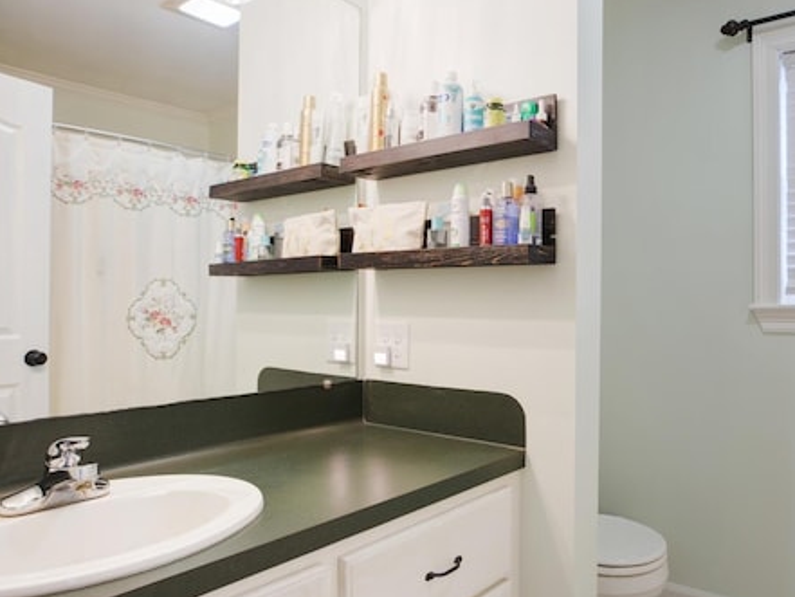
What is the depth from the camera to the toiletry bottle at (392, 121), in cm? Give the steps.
Edge pixels: (392, 100), (392, 147)
True size parallel to the image plane ≈ 12.1 cm
Apparent size = 147 - 100 = 47 px
Focal length ≈ 600 px
Distance from the camera = focal length * true size / apparent size = 600 * 12.1 / 47 = 154.5 cm
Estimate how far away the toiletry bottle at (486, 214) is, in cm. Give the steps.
Edge pixels: (486, 190), (486, 246)
True size parallel to the image plane ≈ 12.7 cm
Apparent size = 246 - 190 = 56 px
Distance from the camera = focal length * true size / apparent size = 600 * 12.7 / 56 = 136.1 cm
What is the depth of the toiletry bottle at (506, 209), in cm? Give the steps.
Edge pixels: (507, 180), (505, 245)
True size parallel to the image plane ≈ 14.6 cm
Apparent size = sqrt((507 - 505)^2 + (245 - 180)^2) = 65 px
Distance from the camera = focal length * true size / apparent size = 600 * 14.6 / 65 = 134.8 cm
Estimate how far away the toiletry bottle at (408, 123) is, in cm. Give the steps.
Edge pixels: (410, 95), (410, 143)
True size parallel to the image plane ≈ 12.0 cm
Apparent size = 143 - 95 = 48 px
Distance from the camera = focal length * true size / apparent size = 600 * 12.0 / 48 = 150.0 cm
